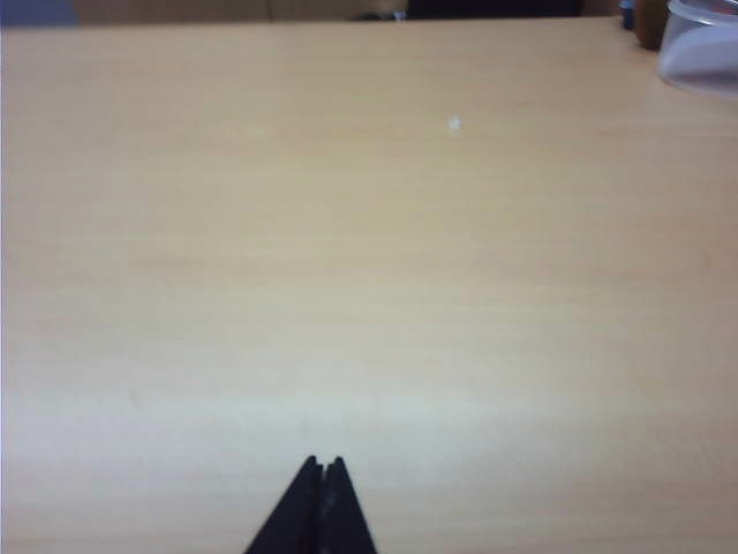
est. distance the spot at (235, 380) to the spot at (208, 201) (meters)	0.183
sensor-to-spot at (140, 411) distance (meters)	0.242
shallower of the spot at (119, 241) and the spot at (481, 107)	spot at (119, 241)
